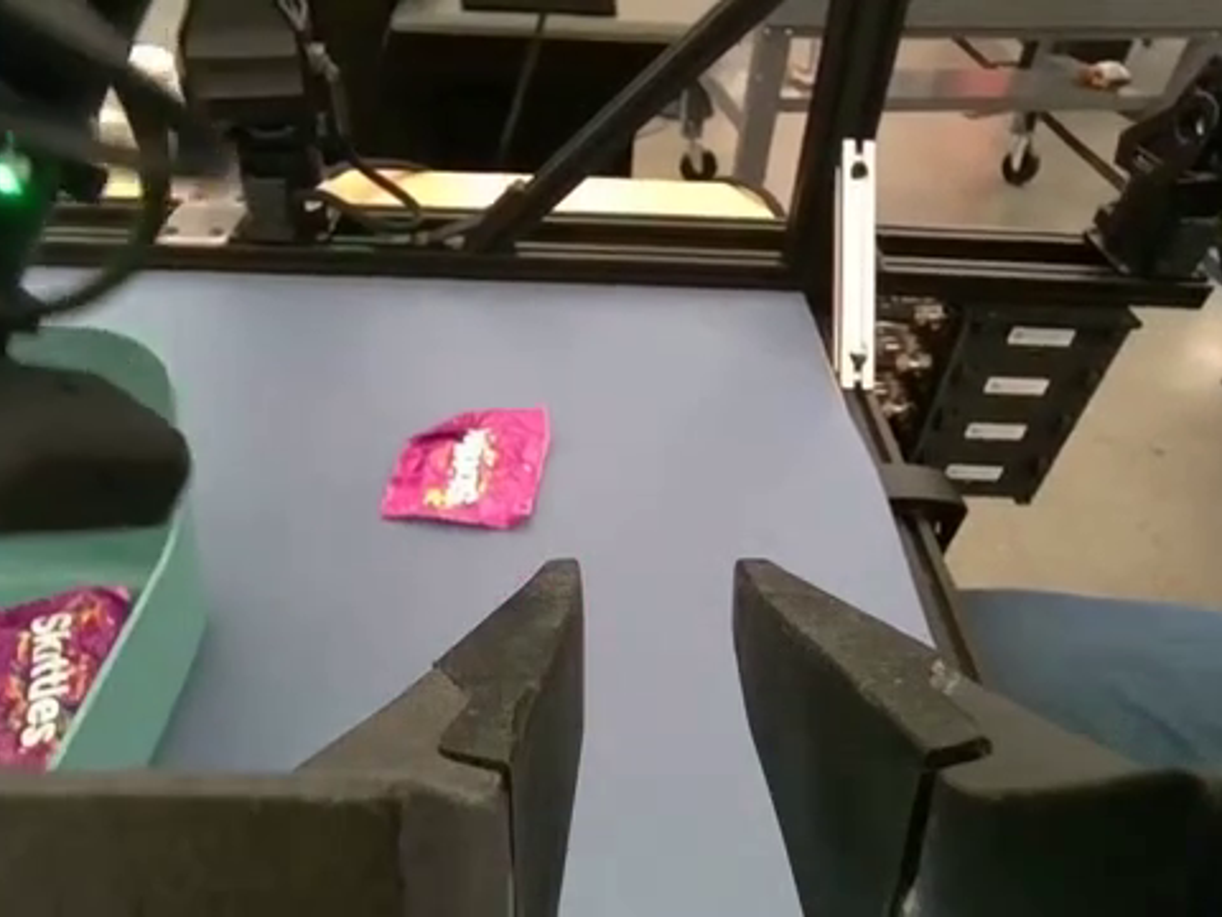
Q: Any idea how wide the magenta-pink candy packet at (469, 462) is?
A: 3.0 in
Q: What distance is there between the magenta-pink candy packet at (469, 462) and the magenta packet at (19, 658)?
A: 8.1 in
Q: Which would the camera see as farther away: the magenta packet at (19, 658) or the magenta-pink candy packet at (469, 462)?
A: the magenta-pink candy packet
